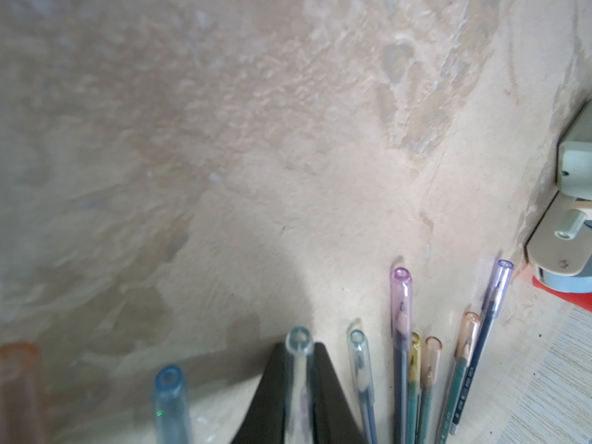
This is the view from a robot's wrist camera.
[INFO] foreground pick, the spot at pixel (185, 329) vs the spot at pixel (24, 279): The spot at pixel (24, 279)
[INFO] the spot at pixel (265, 98) → the spot at pixel (552, 178) length: 0.24 m
[INFO] depth to the spot at pixel (283, 403): 0.07 m
[INFO] closer to viewer the spot at pixel (331, 374) vs the spot at pixel (552, 178): The spot at pixel (331, 374)
[INFO] distance the spot at pixel (292, 66) to the spot at pixel (331, 374): 0.08 m
[INFO] point-to-point distance the spot at pixel (283, 403)–the spot at pixel (24, 279): 0.06 m
[INFO] depth to the spot at pixel (292, 66): 0.06 m
